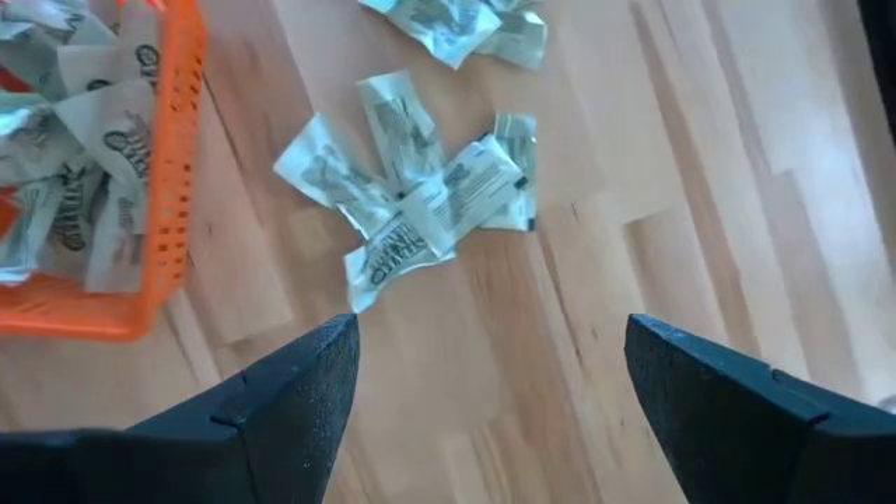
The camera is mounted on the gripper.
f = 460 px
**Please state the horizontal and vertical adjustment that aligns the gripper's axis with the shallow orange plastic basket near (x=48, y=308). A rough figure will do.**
It's 7 inches left and 1 inch down.

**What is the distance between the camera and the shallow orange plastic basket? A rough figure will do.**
7 inches from the camera.

